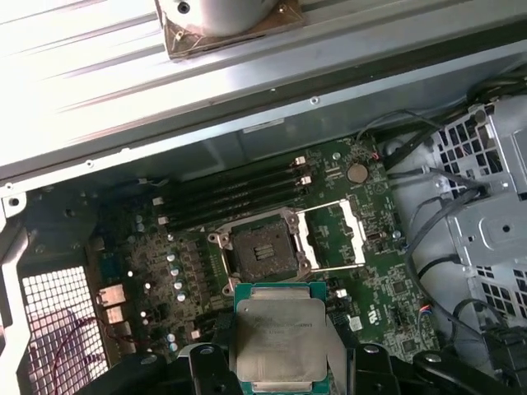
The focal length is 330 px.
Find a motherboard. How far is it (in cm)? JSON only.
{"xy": [305, 216], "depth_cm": 33.5}
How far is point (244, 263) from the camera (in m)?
0.330
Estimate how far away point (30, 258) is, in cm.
22.6
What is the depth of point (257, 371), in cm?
15.4
